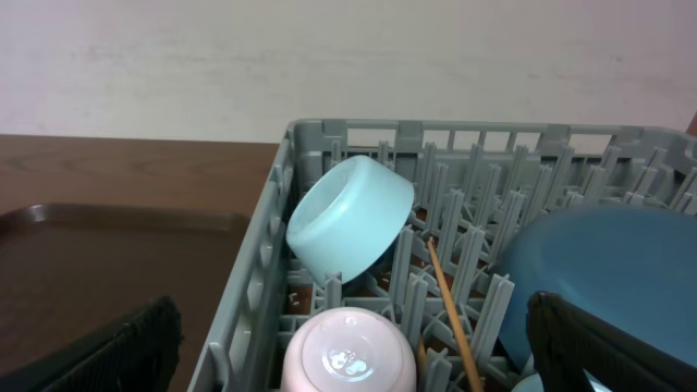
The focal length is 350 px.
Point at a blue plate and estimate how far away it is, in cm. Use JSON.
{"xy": [608, 256], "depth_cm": 22.6}
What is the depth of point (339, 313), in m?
0.170
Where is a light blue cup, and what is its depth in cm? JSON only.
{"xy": [352, 210], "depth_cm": 25.1}
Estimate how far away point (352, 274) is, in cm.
25.7
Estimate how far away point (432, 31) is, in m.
0.525
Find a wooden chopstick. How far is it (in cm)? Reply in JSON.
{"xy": [461, 338], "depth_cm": 25.9}
